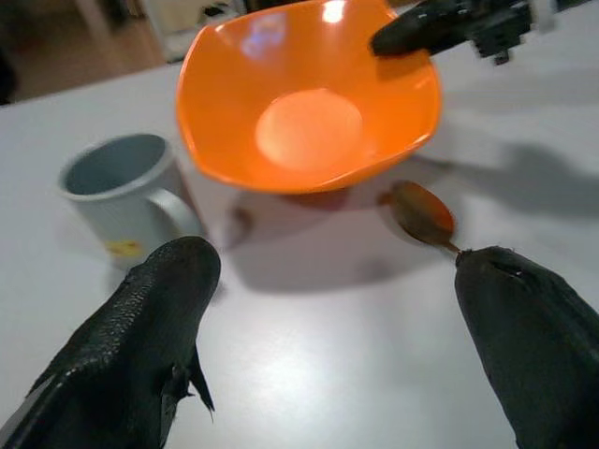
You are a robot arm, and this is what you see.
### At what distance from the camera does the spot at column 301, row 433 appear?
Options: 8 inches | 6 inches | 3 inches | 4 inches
8 inches

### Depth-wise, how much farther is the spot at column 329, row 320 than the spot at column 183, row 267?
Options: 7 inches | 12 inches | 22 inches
7 inches

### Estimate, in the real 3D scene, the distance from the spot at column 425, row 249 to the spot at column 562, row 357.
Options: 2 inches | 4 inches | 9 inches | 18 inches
9 inches

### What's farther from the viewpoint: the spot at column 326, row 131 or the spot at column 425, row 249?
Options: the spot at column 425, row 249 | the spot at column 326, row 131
the spot at column 326, row 131

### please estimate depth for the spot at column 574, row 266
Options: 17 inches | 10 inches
10 inches

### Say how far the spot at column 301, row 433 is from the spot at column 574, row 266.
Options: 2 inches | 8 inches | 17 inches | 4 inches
8 inches

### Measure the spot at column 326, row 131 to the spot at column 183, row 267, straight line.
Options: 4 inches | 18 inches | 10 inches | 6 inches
10 inches

